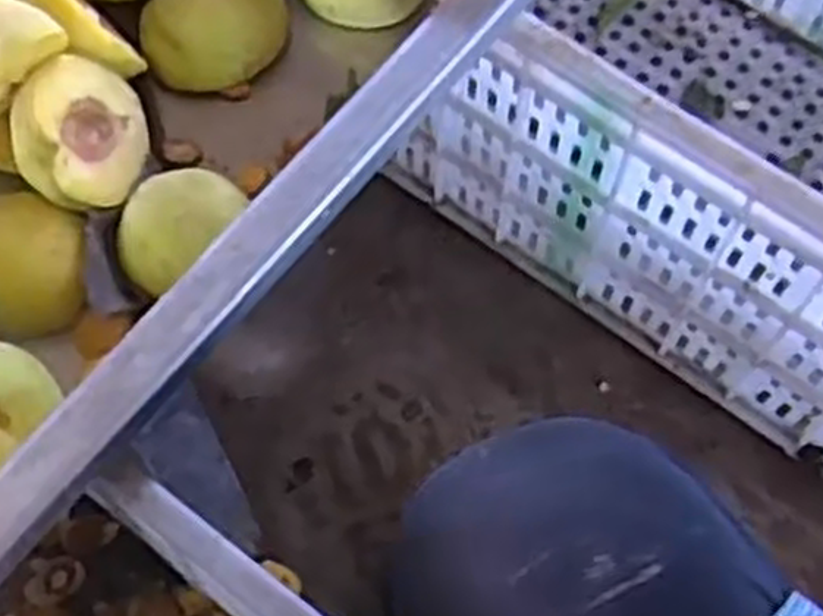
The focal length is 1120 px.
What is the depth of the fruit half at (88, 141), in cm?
44.2
